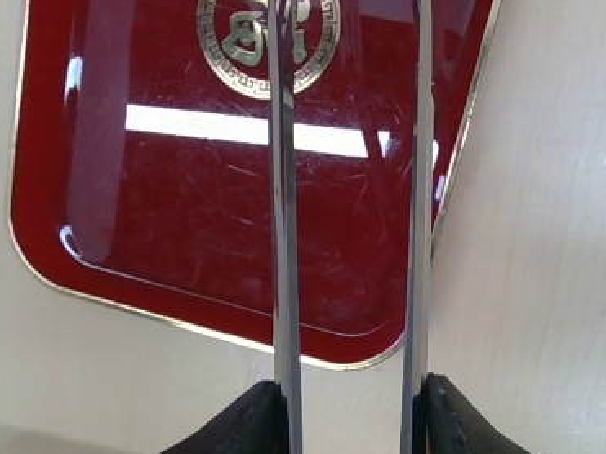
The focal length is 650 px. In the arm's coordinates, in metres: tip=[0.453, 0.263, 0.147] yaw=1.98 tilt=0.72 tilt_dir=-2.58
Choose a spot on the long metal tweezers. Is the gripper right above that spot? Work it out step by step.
Long metal tweezers: pixel (422, 273)
Where the gripper would land: (399, 317)
Offset right in the picture: about 0.008 m
Offset up in the picture: about 0.017 m
Picture right, in the arm's axes = (cos(yaw), sin(yaw)) = (cos(1.98), sin(1.98)) = (-0.398, 0.917)
Picture up, in the arm's axes = (-sin(yaw), cos(yaw)) = (-0.917, -0.398)
Move = offset right * picture right + offset up * picture up = 0.008 * (-0.398, 0.917) + 0.017 * (-0.917, -0.398) = (-0.019, 0.001) m
Goal = tip + move = (0.453, 0.263) + (-0.019, 0.001) = (0.434, 0.264) m
Length of the move = sqrt((-0.019)^2 + 0.001^2) = 0.019 m
Lined up (within 0.02 m)? 0.019 < 0.02, so yes
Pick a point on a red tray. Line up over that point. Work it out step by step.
Red tray: pixel (141, 201)
Where the gripper would land: (399, 317)
Offset right in the picture: about -0.106 m
Offset up in the picture: about 0.047 m
Picture right, in the arm's axes = (cos(yaw), sin(yaw)) = (cos(1.98), sin(1.98)) = (-0.398, 0.917)
Picture up, in the arm's axes = (-sin(yaw), cos(yaw)) = (-0.917, -0.398)
Move = offset right * picture right + offset up * picture up = -0.106 * (-0.398, 0.917) + 0.047 * (-0.917, -0.398) = (-0.001, -0.116) m
Goal = tip + move = (0.453, 0.263) + (-0.001, -0.116) = (0.452, 0.147) m
Length of the move = sqrt((-0.001)^2 + (-0.116)^2) = 0.116 m
Lined up to begin with (within 0.02 m)? 0.116 >= 0.02, so no
